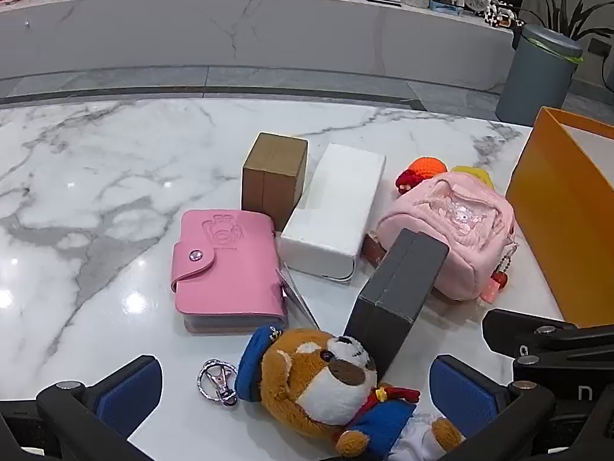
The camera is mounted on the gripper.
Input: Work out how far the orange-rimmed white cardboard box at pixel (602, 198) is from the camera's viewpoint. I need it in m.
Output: ~0.271 m.
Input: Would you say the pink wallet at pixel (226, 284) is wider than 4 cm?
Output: Yes.
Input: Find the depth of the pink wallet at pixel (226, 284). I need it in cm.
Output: ~29.1 cm.
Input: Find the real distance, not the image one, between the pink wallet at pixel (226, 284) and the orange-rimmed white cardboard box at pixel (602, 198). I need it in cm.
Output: ~27.6 cm.
